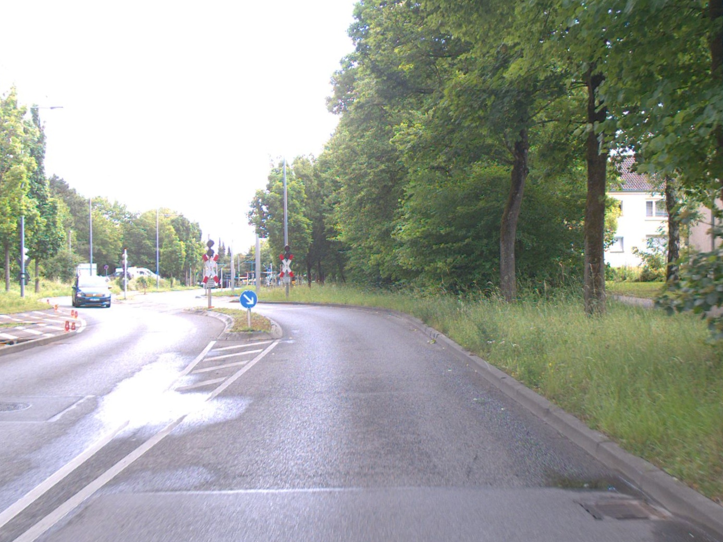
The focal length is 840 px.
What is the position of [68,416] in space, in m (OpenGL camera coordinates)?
(-3.12, -1.47, -9.07)

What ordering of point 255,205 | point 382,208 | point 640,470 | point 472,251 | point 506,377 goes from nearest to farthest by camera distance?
point 640,470 < point 506,377 < point 472,251 < point 382,208 < point 255,205

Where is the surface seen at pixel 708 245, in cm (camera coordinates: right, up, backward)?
(263, 19, -631)

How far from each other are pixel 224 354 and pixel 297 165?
162ft

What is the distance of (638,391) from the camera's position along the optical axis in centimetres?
823

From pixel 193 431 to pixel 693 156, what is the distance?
19.5ft

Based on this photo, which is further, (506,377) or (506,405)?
(506,377)

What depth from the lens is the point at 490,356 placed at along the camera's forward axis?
1302 centimetres

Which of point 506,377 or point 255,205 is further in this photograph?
point 255,205

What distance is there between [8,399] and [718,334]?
26.5ft

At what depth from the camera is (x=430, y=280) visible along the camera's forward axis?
2579 cm

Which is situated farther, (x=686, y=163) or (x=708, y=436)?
(x=686, y=163)

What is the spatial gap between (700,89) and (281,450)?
5.80 metres

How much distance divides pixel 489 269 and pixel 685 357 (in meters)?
15.3

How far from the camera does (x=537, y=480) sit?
6110 mm

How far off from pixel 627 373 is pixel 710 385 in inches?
73.7

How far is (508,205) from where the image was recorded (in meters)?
23.2

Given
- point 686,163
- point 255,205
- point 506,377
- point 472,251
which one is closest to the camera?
point 686,163

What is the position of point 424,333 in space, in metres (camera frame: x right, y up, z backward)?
(1.43, -1.36, -19.13)

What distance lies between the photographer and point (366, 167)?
104 feet

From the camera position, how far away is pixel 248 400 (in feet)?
32.9

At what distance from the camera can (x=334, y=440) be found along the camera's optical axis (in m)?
7.59

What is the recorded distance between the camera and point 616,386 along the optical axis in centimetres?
843
